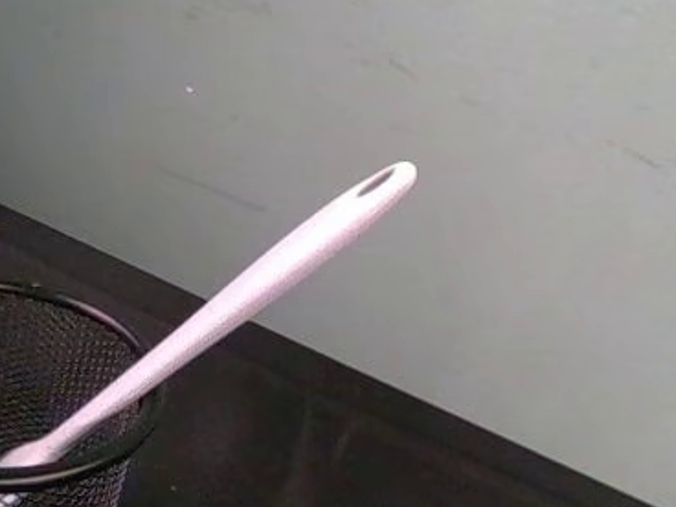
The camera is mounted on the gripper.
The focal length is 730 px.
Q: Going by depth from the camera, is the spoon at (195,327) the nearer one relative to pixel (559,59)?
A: Yes
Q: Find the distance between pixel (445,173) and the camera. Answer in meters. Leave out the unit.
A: 0.701
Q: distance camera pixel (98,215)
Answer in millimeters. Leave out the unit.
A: 816
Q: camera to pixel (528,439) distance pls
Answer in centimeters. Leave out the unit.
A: 76.7
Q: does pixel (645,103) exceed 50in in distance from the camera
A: No
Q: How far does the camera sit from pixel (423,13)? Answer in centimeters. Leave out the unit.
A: 66.2
